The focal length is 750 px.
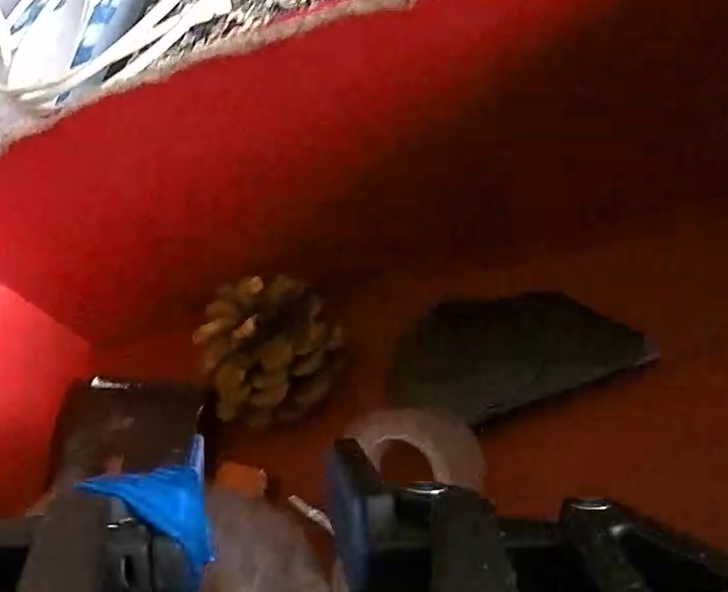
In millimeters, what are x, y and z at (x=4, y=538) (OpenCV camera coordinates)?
(-43, 30, 81)

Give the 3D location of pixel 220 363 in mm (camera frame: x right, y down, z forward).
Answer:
(-47, 22, 246)

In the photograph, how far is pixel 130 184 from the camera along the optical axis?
221 millimetres

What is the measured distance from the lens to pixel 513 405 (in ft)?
0.736

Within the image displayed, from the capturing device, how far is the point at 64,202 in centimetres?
22.9

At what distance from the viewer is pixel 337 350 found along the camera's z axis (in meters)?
0.252

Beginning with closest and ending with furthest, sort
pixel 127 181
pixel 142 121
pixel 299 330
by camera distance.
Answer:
pixel 142 121
pixel 127 181
pixel 299 330

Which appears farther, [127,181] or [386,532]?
[127,181]

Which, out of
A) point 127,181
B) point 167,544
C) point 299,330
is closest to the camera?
point 167,544

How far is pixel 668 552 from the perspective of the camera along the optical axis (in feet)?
0.261

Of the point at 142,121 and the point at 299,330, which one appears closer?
the point at 142,121

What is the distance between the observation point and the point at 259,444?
0.835 feet

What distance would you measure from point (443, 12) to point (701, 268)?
120 mm

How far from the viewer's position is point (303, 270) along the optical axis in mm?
258

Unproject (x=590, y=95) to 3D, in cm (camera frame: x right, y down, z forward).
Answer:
(5.9, -5.1, 18.5)

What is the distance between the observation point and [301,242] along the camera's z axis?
244mm

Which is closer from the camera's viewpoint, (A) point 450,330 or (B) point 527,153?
(B) point 527,153

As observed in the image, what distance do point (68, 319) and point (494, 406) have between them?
0.576 feet

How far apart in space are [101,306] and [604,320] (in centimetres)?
18.6

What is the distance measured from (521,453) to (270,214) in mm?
105

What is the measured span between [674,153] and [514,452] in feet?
0.326

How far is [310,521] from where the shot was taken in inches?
9.23

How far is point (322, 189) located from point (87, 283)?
10.7 centimetres
